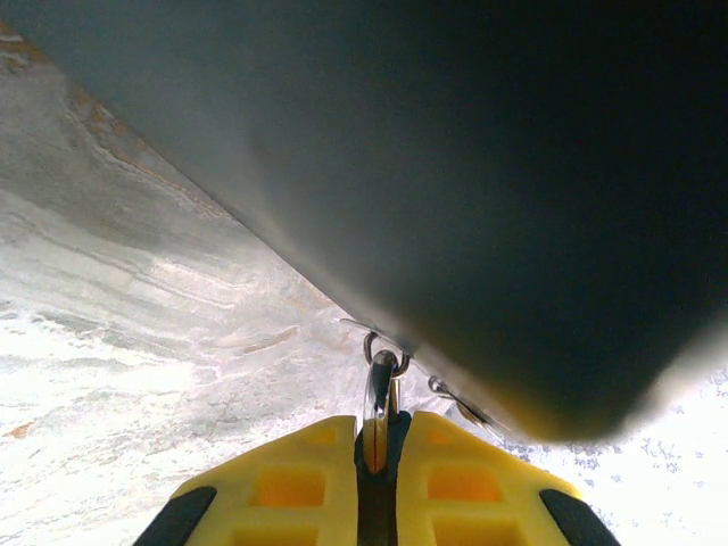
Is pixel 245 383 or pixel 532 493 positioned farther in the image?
pixel 245 383

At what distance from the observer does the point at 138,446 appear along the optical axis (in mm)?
143

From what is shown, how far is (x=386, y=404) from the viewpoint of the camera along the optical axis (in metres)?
0.082

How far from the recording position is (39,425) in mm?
109

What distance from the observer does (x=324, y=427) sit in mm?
83

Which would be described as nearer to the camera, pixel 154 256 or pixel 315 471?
pixel 315 471

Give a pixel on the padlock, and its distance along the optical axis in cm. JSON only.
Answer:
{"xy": [395, 437], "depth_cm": 7.9}

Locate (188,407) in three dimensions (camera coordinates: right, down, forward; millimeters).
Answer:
(-62, 46, 151)

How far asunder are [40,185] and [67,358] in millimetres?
46

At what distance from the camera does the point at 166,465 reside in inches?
6.43

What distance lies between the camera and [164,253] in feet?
0.346

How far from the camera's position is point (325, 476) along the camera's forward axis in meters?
0.068

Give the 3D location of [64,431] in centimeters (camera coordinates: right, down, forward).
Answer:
(-8.0, 4.1, 11.6)

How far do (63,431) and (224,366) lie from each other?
0.161ft

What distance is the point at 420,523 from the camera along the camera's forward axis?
0.055 metres

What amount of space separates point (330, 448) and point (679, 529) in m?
0.654

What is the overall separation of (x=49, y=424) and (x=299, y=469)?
8.1 centimetres

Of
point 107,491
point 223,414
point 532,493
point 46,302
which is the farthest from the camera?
point 223,414
